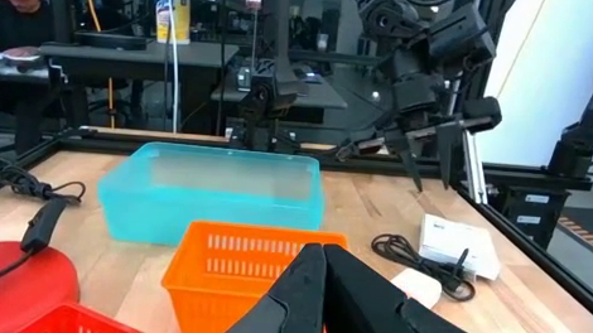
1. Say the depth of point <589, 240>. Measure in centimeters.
Roughly 278.4 cm
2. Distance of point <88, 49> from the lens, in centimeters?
Roughly 103.4 cm
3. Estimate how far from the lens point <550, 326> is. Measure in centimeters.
Roughly 39.7 cm
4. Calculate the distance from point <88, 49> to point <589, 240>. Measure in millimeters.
Roughly 3141 mm
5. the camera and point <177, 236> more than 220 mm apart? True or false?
True
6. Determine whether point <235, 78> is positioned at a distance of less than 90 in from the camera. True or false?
True
